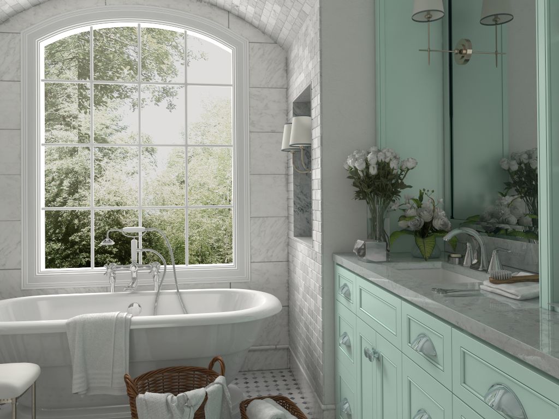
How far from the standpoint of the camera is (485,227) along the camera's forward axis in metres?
2.59

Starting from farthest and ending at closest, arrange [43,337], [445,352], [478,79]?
[43,337], [478,79], [445,352]

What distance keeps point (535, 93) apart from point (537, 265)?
79 cm

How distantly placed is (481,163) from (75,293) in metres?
3.19

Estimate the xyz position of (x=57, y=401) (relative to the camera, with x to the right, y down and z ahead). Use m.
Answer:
(-1.38, 1.32, 3.02)

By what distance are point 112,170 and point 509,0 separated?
7.74m

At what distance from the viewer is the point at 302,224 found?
3.92 m

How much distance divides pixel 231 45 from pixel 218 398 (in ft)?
9.22

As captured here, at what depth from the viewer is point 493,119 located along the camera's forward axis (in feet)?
8.34

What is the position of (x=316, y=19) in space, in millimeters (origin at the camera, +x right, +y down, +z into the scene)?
(237, -1074, 3069)

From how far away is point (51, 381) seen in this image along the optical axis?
297cm

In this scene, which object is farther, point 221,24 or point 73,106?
point 73,106

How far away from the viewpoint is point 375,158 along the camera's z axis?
267 centimetres

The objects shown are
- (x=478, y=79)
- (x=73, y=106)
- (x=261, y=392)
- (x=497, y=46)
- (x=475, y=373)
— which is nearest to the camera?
(x=475, y=373)

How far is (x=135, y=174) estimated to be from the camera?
8929 mm

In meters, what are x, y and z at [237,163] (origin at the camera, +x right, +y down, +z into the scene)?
(-0.36, -0.22, 4.12)

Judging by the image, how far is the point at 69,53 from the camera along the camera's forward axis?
28.8 ft

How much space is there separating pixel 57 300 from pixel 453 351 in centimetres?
305

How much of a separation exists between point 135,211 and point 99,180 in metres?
0.85

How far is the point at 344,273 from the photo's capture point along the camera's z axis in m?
2.76

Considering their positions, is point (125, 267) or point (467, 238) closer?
point (467, 238)

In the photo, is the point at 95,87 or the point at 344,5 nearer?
the point at 344,5

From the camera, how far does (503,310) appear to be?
60.0 inches
